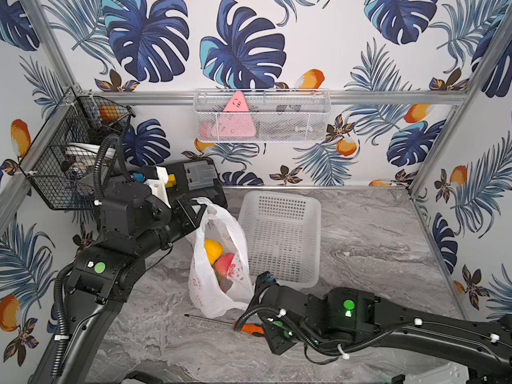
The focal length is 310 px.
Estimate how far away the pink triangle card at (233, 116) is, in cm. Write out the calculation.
Physical size ≈ 12.3 cm
Endpoints: (233, 95), (233, 137)
Size in pixels = 137 - 95 = 42 px
Distance from the camera = focal length * physical size / size in pixels = 310 * 12.3 / 42 = 90.8 cm
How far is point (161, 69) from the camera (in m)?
0.897
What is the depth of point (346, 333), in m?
0.443
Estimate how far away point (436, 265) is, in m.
1.029
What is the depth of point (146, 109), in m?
1.008
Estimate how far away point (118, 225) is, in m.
0.445
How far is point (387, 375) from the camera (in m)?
0.811
